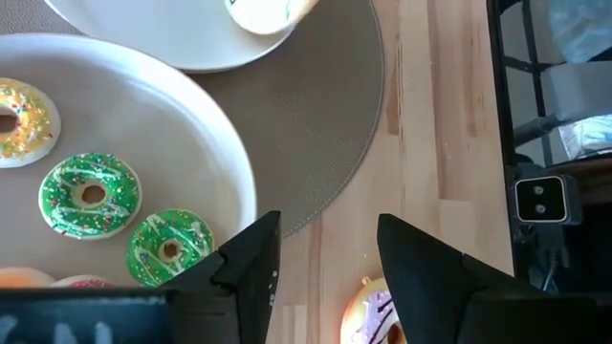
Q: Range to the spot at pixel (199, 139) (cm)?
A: Close to 21.1 cm.
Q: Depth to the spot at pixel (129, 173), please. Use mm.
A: The spot at pixel (129, 173) sits about 182 mm away.
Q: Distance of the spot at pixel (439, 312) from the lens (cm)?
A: 6.9 cm, roughly.
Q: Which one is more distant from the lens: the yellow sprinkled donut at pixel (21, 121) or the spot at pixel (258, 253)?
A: The yellow sprinkled donut at pixel (21, 121) is more distant.
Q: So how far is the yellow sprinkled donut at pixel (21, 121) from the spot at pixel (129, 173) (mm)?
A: About 58 mm apart.
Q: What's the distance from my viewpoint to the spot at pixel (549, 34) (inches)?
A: Its depth is about 65.3 in.
